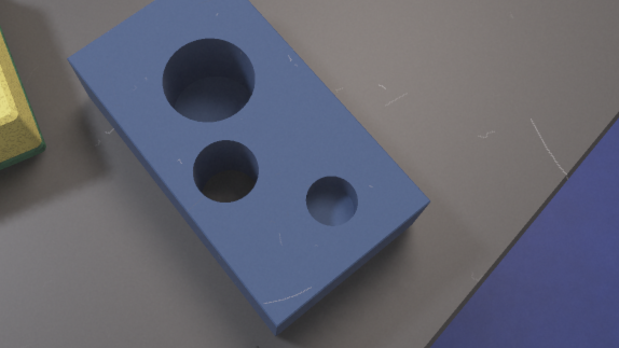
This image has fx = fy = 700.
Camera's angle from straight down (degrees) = 18
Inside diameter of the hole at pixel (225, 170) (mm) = 25
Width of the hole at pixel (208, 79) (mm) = 37
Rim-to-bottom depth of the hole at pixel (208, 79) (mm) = 35
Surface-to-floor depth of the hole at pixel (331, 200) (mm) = 13
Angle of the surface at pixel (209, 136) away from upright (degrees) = 89
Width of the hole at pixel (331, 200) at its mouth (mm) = 19
